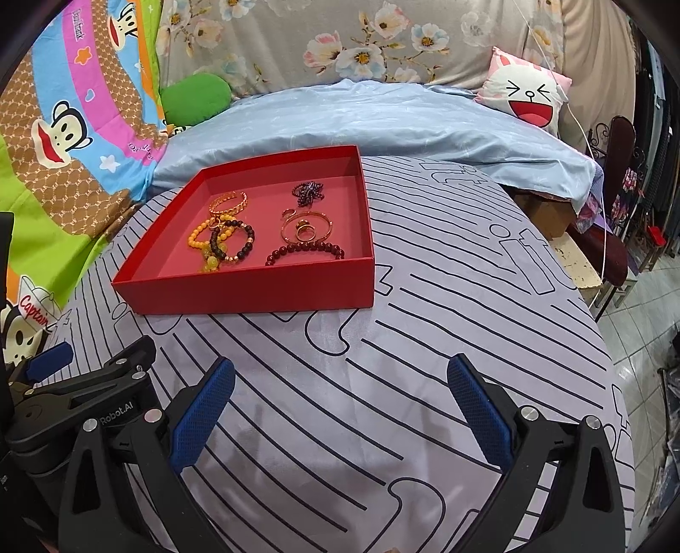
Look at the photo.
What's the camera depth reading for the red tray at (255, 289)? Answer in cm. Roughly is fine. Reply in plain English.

I'd estimate 18 centimeters.

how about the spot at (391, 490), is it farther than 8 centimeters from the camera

Yes.

